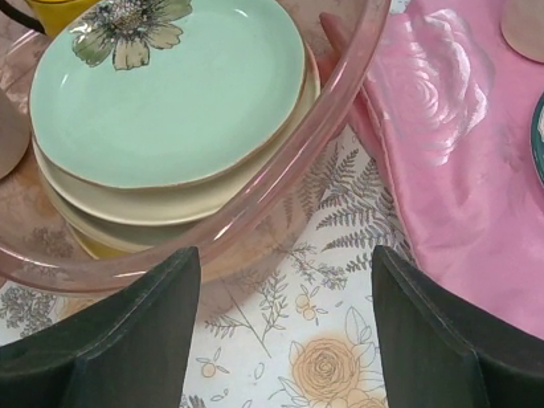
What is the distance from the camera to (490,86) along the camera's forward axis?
396mm

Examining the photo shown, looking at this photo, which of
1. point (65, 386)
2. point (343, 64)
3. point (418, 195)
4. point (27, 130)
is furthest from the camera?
point (27, 130)

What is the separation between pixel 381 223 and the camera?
38.1 cm

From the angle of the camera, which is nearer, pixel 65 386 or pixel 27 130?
pixel 65 386

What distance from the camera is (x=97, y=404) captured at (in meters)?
0.072

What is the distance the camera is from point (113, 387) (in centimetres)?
7.9

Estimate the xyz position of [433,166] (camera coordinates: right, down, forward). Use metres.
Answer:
(0.121, -0.028, 0.383)

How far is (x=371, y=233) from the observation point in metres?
0.378

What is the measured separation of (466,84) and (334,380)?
0.248 m

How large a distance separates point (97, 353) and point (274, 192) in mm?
152

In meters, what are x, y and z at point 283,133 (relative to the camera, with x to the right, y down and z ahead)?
(0.008, -0.046, 0.334)

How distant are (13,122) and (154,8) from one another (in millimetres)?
145

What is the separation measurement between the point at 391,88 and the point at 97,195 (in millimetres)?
234

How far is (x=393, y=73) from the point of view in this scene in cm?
42.6

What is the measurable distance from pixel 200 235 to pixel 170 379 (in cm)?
10.2

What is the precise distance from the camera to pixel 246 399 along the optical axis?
13.13 inches

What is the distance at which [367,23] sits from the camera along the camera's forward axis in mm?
262

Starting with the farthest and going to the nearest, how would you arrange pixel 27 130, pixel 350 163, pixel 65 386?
pixel 27 130, pixel 350 163, pixel 65 386

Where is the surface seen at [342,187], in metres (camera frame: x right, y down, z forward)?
(0.054, -0.013, 0.399)

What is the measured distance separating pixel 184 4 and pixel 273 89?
121mm

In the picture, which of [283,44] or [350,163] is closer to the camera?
[283,44]

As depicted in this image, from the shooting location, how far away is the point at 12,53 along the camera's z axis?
0.505 meters

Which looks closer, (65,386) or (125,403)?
(65,386)
